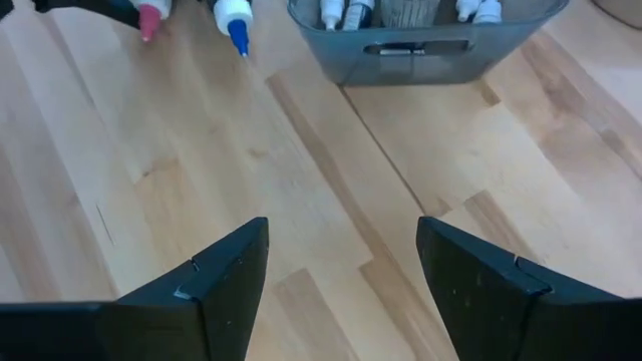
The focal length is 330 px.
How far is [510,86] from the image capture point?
0.224 metres

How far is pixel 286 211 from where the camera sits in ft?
0.769

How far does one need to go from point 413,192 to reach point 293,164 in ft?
0.285

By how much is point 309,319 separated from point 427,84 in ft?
0.602

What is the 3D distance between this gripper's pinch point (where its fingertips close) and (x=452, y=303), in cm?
3.6

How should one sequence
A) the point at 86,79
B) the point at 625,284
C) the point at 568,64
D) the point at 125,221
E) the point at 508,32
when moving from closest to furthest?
1. the point at 508,32
2. the point at 625,284
3. the point at 568,64
4. the point at 125,221
5. the point at 86,79

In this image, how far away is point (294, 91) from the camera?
0.247m

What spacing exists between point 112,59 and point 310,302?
0.258 metres

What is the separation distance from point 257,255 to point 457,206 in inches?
6.64

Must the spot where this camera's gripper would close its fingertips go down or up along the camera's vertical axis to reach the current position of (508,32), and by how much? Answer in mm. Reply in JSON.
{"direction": "up", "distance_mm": 93}

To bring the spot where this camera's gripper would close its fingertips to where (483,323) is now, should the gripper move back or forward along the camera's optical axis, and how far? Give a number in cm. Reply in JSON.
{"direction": "back", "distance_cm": 3.2}

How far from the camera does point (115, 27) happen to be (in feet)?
0.919

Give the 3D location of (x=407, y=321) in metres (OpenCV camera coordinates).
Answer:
(0.057, 0.092, 0.212)

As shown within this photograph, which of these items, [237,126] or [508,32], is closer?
[508,32]

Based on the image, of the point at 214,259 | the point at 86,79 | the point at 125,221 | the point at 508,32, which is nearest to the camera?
the point at 214,259

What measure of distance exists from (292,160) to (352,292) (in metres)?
0.101

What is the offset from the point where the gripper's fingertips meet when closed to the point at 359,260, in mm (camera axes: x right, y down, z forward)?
(16, 35, 113)

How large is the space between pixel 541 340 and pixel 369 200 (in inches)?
6.59

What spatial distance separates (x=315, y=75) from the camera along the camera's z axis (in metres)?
0.246

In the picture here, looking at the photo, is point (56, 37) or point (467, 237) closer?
point (467, 237)

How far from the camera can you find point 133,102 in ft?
0.874

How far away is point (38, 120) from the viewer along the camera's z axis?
277 millimetres

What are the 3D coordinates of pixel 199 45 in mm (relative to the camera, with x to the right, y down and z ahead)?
(-99, -110, 265)

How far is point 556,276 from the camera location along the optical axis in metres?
0.068

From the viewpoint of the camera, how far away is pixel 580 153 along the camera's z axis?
212 mm

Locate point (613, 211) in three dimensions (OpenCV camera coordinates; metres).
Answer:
(0.185, 0.019, 0.204)

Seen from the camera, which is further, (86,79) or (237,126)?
(86,79)
